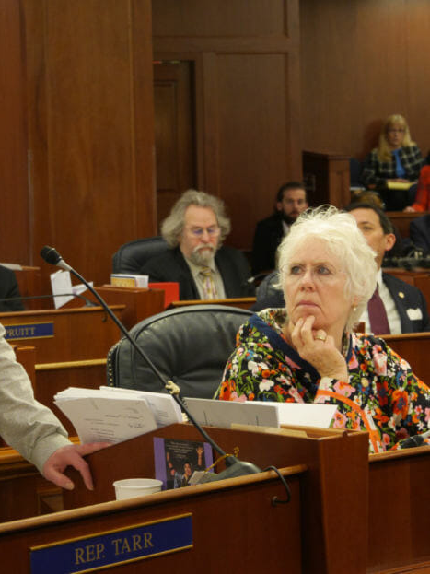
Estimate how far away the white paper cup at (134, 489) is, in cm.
356.8
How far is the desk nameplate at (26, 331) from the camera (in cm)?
884.4
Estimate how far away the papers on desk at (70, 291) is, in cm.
910.9
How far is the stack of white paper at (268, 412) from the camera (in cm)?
361.1
